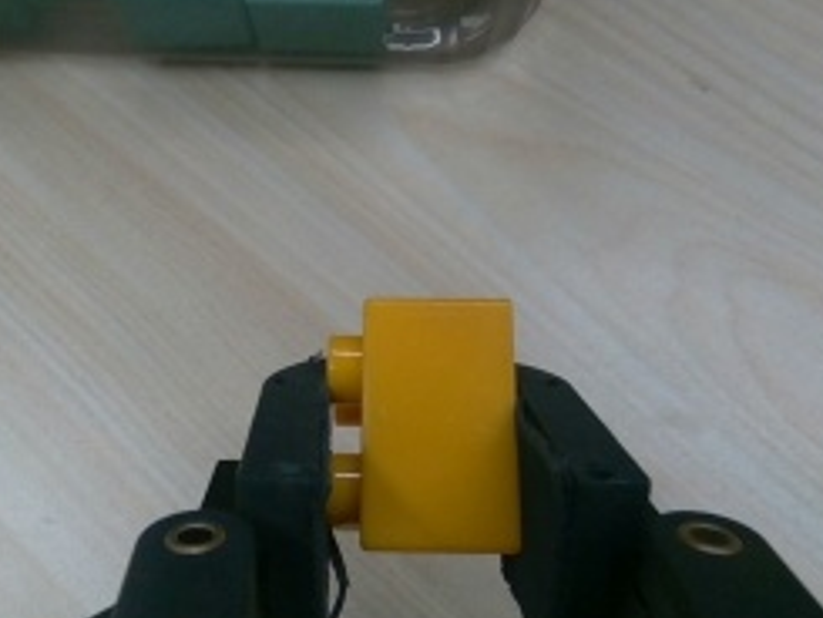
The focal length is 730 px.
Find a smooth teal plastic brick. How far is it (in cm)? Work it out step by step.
Pixel: (317, 11)
Opposite edges: (250, 13), (384, 13)
Size in pixels = 384 − 250 = 134 px
Real size ≈ 3.2 cm
Distance = focal length × real size ÷ size in pixels = 730 × 3.2 ÷ 134 = 17.4 cm
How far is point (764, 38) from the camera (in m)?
0.190
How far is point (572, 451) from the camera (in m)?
0.079
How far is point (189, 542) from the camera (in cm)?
7.3
